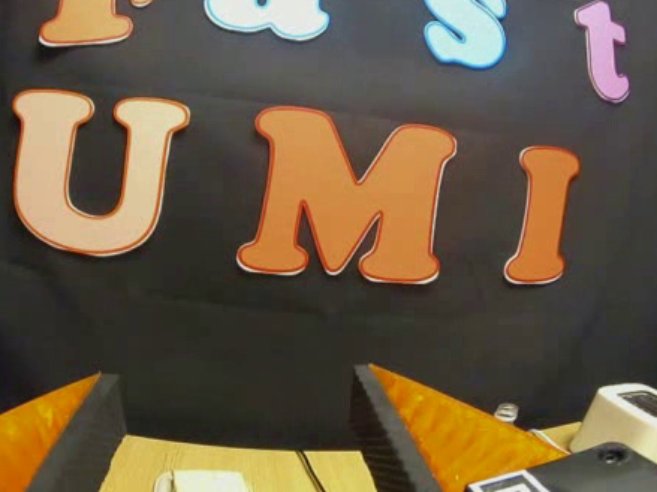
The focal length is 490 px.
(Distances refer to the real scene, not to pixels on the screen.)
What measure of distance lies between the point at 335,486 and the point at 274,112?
70.6 centimetres

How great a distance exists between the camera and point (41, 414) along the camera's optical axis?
0.108 meters

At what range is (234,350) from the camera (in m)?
0.799

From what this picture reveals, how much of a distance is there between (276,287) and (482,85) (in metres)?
0.561

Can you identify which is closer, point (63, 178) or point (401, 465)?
point (401, 465)

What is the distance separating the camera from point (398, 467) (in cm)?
10.3

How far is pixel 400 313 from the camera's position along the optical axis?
2.773 feet

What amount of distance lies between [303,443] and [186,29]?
2.937 ft

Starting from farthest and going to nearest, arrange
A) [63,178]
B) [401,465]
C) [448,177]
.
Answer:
[448,177], [63,178], [401,465]

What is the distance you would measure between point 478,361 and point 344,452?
31.5 centimetres

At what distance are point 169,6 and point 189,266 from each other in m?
0.526

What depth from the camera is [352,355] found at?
840mm

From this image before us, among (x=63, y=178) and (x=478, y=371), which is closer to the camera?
(x=63, y=178)

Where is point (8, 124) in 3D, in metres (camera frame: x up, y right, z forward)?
(0.226, -0.557, 0.674)

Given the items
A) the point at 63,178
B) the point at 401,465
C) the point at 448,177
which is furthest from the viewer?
the point at 448,177

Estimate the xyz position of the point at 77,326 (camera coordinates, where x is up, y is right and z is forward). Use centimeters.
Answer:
(-17.6, -42.1, 73.8)

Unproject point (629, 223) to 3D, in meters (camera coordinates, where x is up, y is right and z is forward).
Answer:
(0.017, 0.705, 0.953)

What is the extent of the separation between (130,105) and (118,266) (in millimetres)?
310

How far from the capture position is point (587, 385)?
98.4 cm

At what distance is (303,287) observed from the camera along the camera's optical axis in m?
0.802

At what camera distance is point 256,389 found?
2.693 ft

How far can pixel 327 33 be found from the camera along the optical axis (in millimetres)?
767

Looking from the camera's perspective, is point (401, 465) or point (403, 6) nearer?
point (401, 465)
